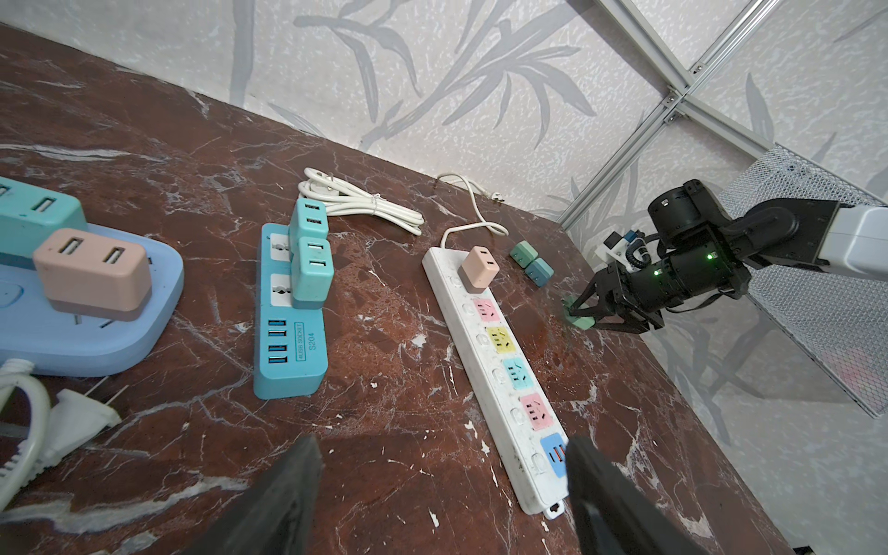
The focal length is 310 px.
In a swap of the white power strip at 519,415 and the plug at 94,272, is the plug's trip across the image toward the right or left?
right

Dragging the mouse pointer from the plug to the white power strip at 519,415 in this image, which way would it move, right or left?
right

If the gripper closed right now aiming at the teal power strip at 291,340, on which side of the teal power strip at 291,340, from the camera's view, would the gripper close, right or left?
right

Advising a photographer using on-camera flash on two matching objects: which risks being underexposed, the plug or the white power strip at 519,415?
the white power strip

